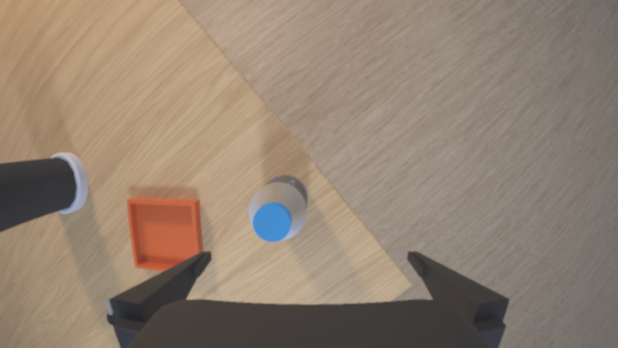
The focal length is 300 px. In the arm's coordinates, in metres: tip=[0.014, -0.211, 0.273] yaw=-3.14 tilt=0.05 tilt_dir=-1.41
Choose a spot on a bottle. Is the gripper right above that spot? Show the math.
Bottle: at (274, 212)
Going straight down, the gripper lands at: (310, 192)
Gap right in the image ≈ -0.028 m
Gap up in the image ≈ 0.005 m (measured parallel to the ground, though from here the point appears below the landing spot)
Image right, in the arm's axes = (cos(yaw), sin(yaw)) = (cos(-3.14), sin(-3.14)) = (-1.000, -0.002)
Image up, in the arm's axes = (-sin(yaw), cos(yaw)) = (0.002, -1.000)
Move = gap right × image right + gap up × image up = -0.028 × (-1.000, -0.002) + 0.005 × (0.002, -1.000) = (0.028, -0.005) m
Goal = tip + move = (0.014, -0.211) + (0.028, -0.005) = (0.042, -0.216) m
Distance to move = √(0.028² + (-0.005)²) = 0.028 m
Lined up (within 0.02 m)? 0.028 ≥ 0.02, so no
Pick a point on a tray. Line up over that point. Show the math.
Tray: at (164, 231)
Going straight down, the gripper lands at: (310, 192)
Gap right in the image ≈ -0.191 m
Gap up in the image ≈ -0.054 m
Image right, in the arm's axes = (cos(yaw), sin(yaw)) = (cos(-3.14), sin(-3.14)) = (-1.000, -0.002)
Image up, in the arm's axes = (-sin(yaw), cos(yaw)) = (0.002, -1.000)
Move = gap right × image right + gap up × image up = -0.191 × (-1.000, -0.002) + (-0.054) × (0.002, -1.000) = (0.191, 0.054) m
Goal = tip + move = (0.014, -0.211) + (0.191, 0.054) = (0.205, -0.157) m
Distance to move = √(0.191² + 0.054²) = 0.198 m
Lined up to begin with (within 0.02 m)? 0.198 ≥ 0.02, so no
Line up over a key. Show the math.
Key: at (109, 314)
Going straight down, the gripper lands at: (310, 192)
Gap right in the image ≈ -0.321 m
Gap up in the image ≈ -0.204 m
Image right, in the arm's axes = (cos(yaw), sin(yaw)) = (cos(-3.14), sin(-3.14)) = (-1.000, -0.002)
Image up, in the arm's axes = (-sin(yaw), cos(yaw)) = (0.002, -1.000)
Move = gap right × image right + gap up × image up = -0.321 × (-1.000, -0.002) + (-0.204) × (0.002, -1.000) = (0.321, 0.205) m
Goal = tip + move = (0.014, -0.211) + (0.321, 0.205) = (0.335, -0.006) m
Distance to move = √(0.321² + 0.205²) = 0.381 m
Lined up to begin with (within 0.02 m)? 0.381 ≥ 0.02, so no
